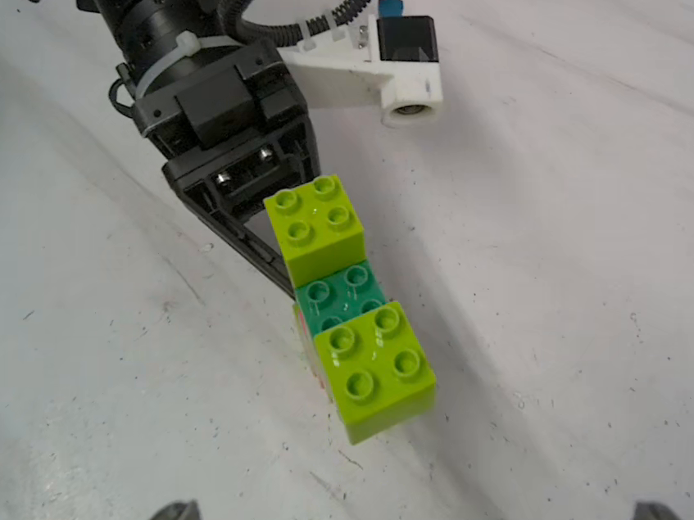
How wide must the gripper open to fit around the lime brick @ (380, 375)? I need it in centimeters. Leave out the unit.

3.1

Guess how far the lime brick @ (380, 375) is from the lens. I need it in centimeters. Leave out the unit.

17.6

